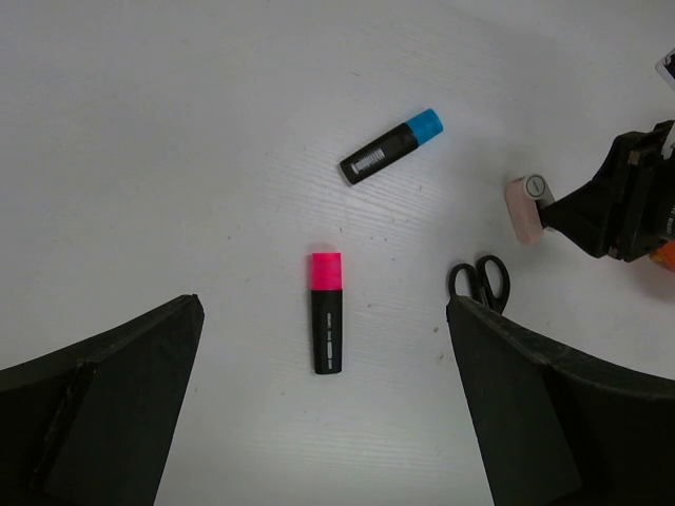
1. If only the right half of the picture were kept, would the scissors be cropped out?
no
2. Looking at a transparency of this image from its reverse side, is the scissors to the left or right?
left
